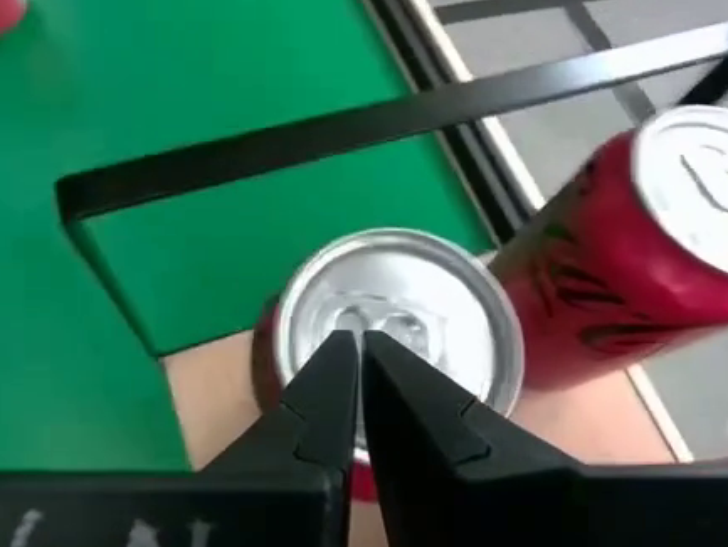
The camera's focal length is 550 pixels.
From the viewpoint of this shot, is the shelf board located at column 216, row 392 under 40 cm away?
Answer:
yes
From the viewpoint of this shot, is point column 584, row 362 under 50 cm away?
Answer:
yes
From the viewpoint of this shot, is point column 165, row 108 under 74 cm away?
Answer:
yes
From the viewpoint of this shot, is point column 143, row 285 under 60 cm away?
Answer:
yes
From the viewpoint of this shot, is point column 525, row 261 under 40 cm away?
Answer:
yes
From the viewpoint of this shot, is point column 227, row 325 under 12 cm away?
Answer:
no
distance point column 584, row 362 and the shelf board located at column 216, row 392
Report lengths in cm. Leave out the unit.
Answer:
14.4
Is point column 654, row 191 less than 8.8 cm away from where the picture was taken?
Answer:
no
